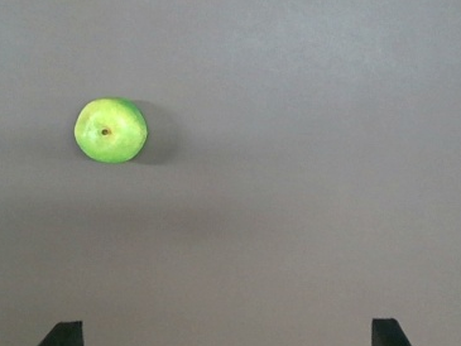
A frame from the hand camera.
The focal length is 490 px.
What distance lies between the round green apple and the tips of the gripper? About 433 millimeters.
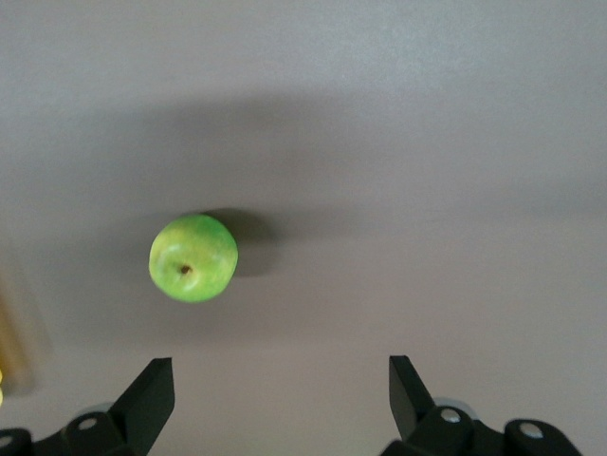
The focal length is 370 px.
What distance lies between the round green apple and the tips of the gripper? About 189 millimeters.
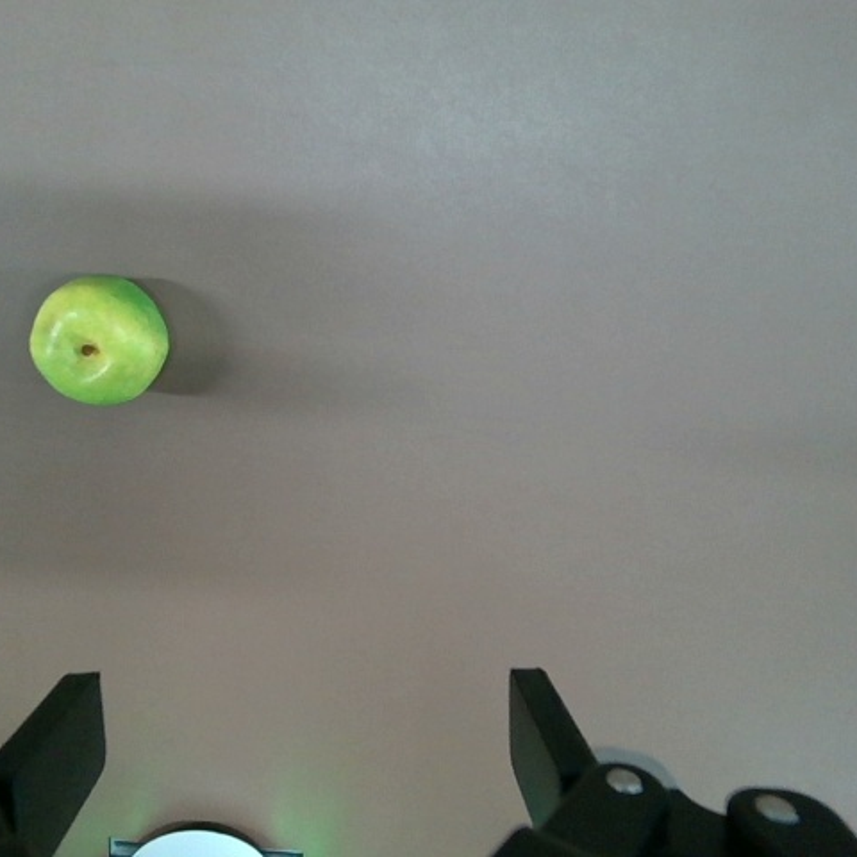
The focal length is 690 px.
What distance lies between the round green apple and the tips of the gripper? About 308 millimeters.
